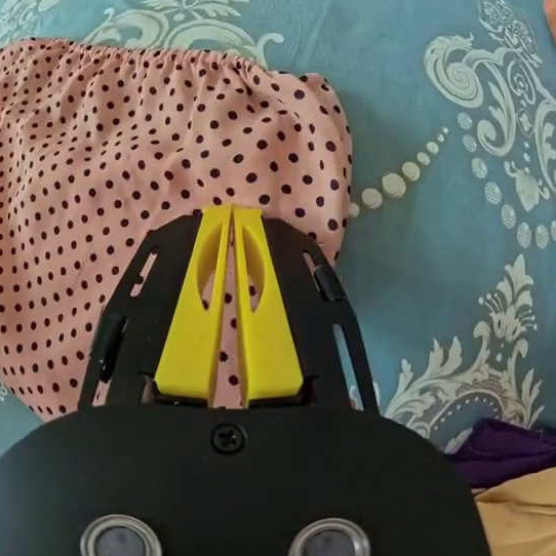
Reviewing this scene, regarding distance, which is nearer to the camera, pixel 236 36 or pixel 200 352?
pixel 200 352

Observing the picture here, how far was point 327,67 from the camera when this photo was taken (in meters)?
0.202

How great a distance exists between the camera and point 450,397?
191 mm

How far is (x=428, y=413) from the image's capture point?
7.54 inches

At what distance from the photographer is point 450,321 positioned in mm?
194

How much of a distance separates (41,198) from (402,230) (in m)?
0.284

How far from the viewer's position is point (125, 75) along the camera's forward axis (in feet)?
0.615

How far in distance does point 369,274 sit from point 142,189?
0.169 m

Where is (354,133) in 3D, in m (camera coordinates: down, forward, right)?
(-0.107, 0.200, 0.062)

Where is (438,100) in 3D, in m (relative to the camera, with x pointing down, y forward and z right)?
(-0.142, 0.200, 0.146)

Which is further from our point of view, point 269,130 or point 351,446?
point 269,130

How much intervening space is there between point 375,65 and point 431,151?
3.57 inches

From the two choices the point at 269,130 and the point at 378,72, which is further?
the point at 378,72

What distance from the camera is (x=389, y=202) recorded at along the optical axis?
0.198 m

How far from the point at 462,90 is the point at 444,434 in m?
0.283

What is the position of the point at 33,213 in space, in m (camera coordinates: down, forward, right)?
(-0.045, 0.179, -0.202)

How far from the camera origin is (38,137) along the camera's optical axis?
0.186 meters

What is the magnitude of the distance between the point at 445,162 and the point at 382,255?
0.095 metres

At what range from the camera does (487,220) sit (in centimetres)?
19.8

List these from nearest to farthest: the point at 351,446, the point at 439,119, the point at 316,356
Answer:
the point at 351,446
the point at 316,356
the point at 439,119

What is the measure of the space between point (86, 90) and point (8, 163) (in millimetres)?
114

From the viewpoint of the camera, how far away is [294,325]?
0.259 feet

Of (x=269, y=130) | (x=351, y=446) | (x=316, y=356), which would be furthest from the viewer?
(x=269, y=130)
